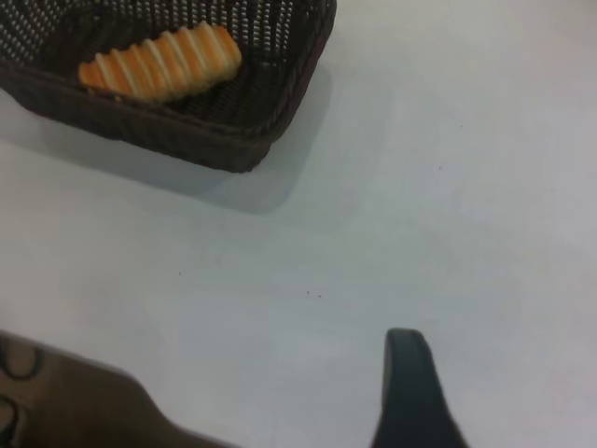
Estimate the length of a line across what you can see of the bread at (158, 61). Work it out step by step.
Physical size: about 5.4 cm
Edge pixels: (152, 40), (170, 100)
Size in the image = sqrt((170 - 152)^2 + (100 - 40)^2) = 63 px
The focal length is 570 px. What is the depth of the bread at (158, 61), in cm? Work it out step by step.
Depth = focal length * physical size / size in the image = 570 * 5.4 / 63 = 48.9 cm
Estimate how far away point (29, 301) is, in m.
0.441
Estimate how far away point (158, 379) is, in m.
0.417
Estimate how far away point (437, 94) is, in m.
0.571
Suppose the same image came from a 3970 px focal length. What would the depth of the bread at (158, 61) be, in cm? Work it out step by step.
Depth = focal length * physical size / size in the image = 3970 * 5.4 / 63 = 340.3 cm
